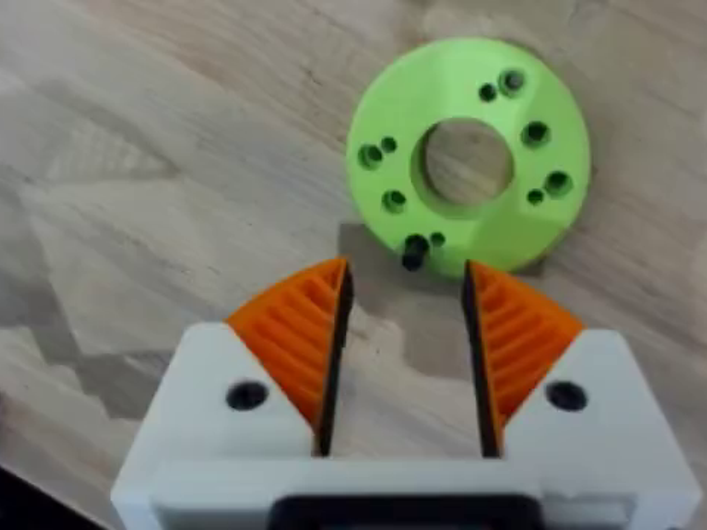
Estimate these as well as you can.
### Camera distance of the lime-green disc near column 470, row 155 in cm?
21.2 centimetres

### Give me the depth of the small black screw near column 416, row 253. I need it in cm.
21.0 centimetres

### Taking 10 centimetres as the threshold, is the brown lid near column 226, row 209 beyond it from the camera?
no brown lid in this image

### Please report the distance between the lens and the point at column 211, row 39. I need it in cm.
22.7 centimetres

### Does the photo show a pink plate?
no

